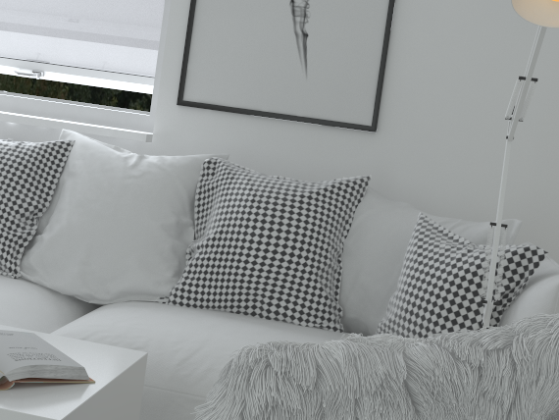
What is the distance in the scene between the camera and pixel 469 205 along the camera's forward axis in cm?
299

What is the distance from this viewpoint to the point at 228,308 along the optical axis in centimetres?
252

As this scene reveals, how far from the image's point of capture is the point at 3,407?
4.57ft

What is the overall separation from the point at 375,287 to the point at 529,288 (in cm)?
55

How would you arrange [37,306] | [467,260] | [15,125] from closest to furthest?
[467,260] < [37,306] < [15,125]

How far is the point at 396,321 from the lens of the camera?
7.47ft

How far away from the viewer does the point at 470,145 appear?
9.76 ft

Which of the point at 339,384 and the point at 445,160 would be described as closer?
the point at 339,384

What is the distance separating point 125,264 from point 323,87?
96cm

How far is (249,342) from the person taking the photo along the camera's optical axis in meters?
2.23

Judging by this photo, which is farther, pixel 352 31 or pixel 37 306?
pixel 352 31

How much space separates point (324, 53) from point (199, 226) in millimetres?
795

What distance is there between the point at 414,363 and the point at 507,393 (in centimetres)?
15

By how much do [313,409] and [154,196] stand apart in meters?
1.44

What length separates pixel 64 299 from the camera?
260 cm

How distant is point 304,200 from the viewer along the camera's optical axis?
258cm

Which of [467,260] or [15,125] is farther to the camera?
[15,125]

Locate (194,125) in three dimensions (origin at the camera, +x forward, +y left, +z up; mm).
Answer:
(3118, 306, 306)

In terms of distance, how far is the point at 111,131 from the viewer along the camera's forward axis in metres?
3.09

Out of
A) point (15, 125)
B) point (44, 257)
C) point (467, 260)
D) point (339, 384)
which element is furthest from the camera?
point (15, 125)

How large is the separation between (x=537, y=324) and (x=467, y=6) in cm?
177

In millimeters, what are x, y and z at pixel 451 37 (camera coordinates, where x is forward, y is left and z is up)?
(2955, -589, 589)

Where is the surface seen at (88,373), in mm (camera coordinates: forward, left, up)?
(1625, 353, -301)
